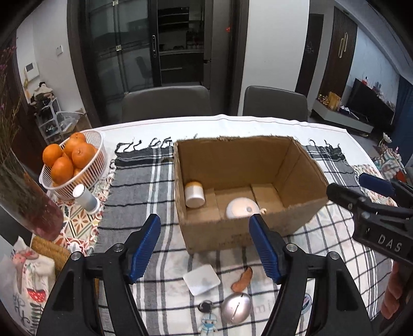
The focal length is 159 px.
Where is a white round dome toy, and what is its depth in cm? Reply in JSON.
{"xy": [243, 209], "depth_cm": 29.8}
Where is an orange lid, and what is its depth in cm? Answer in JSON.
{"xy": [194, 184], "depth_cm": 32.1}
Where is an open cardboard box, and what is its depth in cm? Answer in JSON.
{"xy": [304, 215], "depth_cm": 20.5}
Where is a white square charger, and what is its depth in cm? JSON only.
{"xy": [202, 280], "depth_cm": 22.6}
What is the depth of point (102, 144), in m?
0.377
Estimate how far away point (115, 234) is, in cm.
29.0
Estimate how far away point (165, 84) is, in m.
2.768
